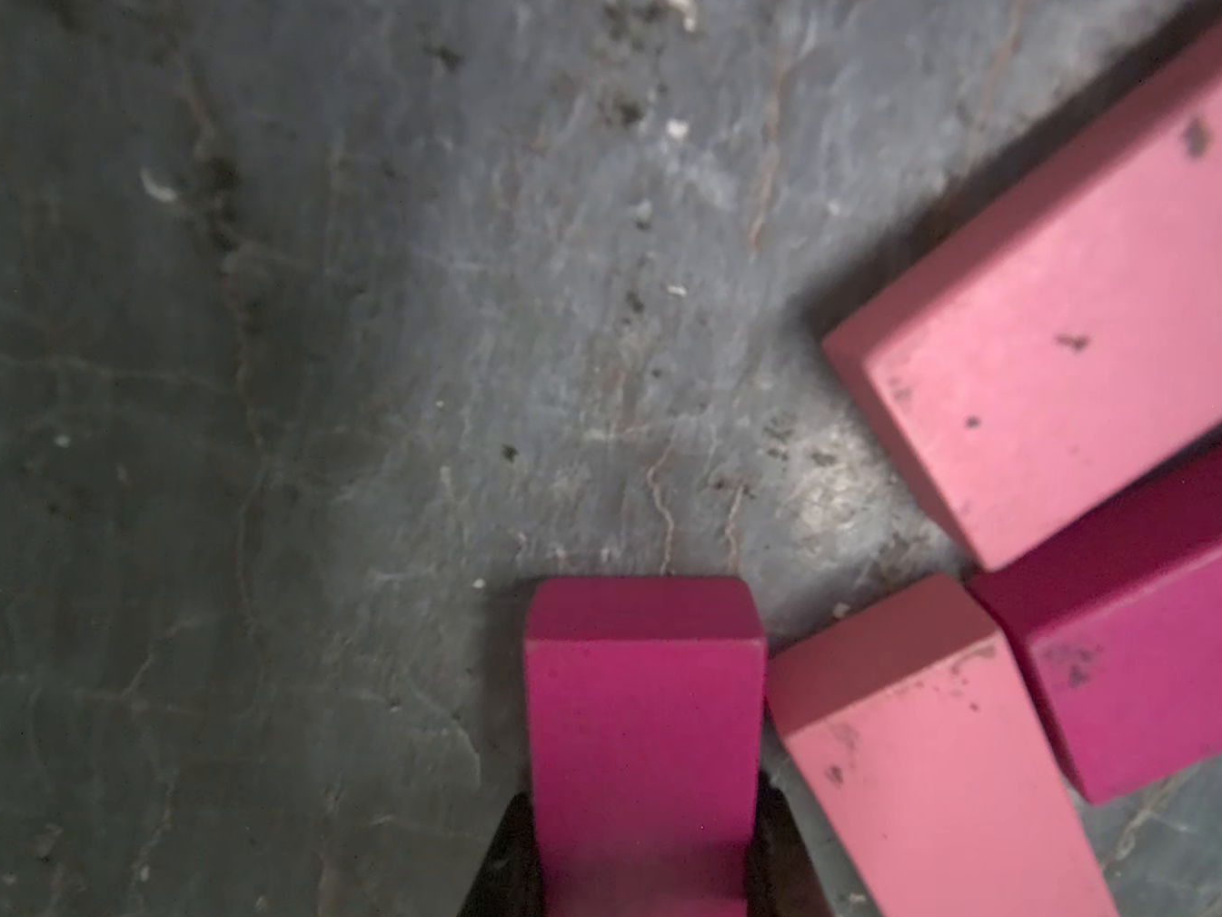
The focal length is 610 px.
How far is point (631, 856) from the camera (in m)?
0.080
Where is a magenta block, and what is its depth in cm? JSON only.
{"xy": [642, 723], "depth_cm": 7.3}
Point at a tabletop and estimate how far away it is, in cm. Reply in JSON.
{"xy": [151, 441], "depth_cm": 7.6}
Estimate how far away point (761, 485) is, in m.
0.079
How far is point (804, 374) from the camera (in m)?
0.075
